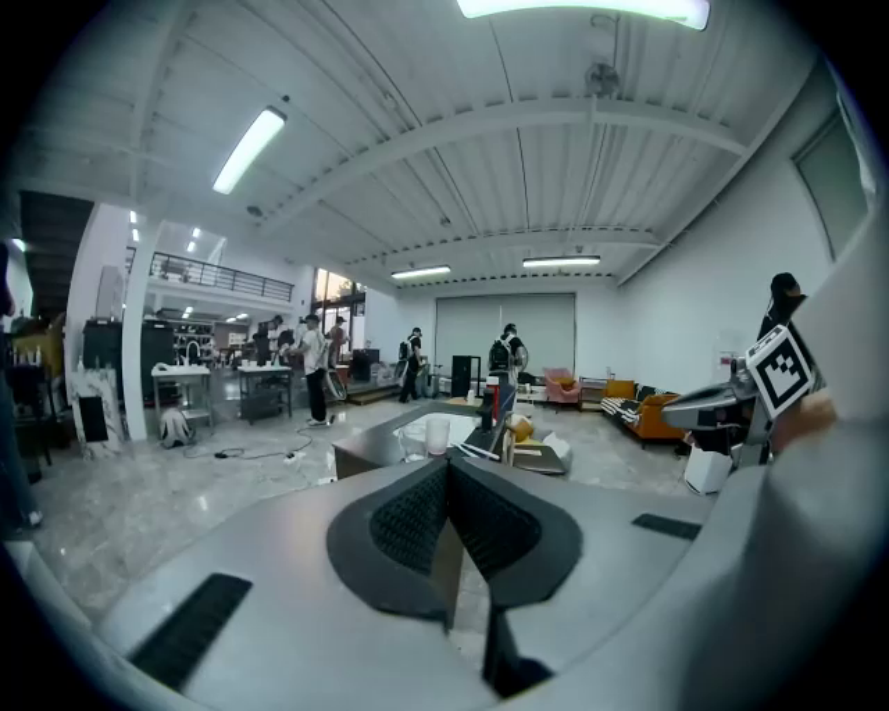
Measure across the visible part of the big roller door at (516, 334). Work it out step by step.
Physical span ≈ 330.3 cm
Endpoints: (435, 334), (574, 334)
Apparent span = 574 − 435 = 139 px
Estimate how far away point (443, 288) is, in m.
5.07
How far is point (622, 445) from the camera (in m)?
2.11
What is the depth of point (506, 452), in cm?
117.1
